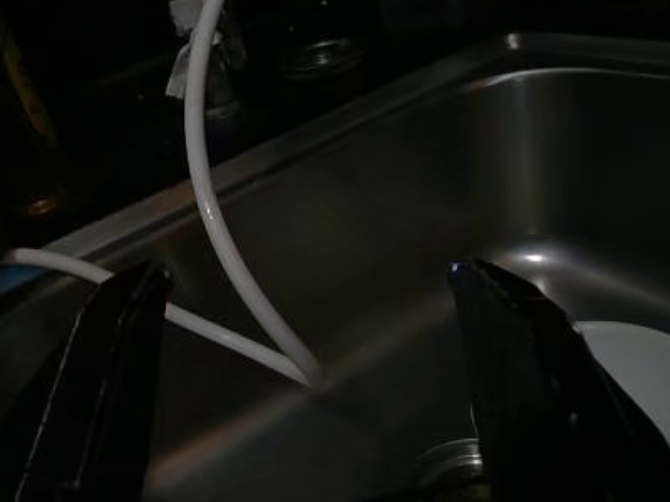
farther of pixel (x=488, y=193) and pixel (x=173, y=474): pixel (x=488, y=193)
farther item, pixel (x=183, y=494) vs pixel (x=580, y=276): pixel (x=580, y=276)
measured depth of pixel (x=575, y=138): 21 inches
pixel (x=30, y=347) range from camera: 15 inches
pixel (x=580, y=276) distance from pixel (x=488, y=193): 4 inches
